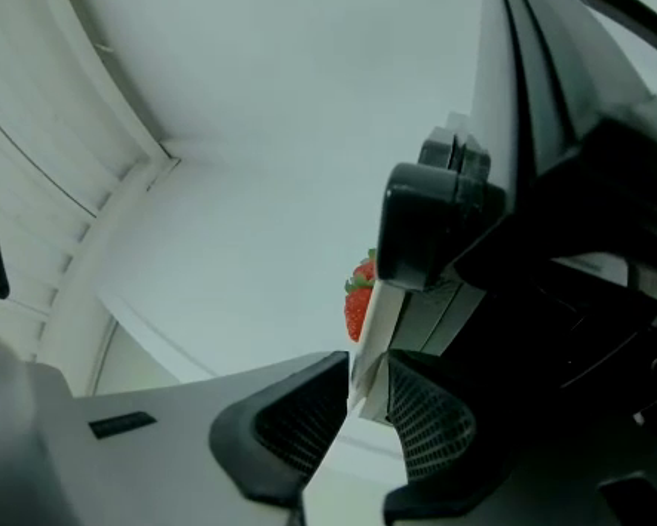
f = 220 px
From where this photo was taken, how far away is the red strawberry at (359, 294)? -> 13.9 centimeters
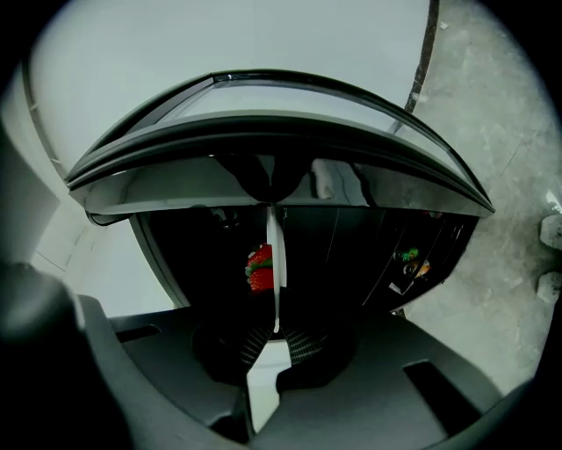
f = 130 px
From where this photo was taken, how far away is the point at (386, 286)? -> 35.5 centimeters
